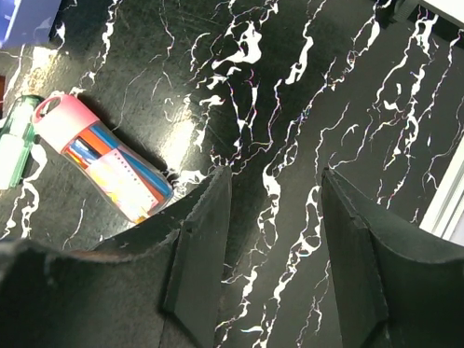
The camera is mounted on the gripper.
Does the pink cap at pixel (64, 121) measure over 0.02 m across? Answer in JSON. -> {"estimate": true}
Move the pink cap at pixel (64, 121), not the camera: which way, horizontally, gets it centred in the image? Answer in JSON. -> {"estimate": "right"}
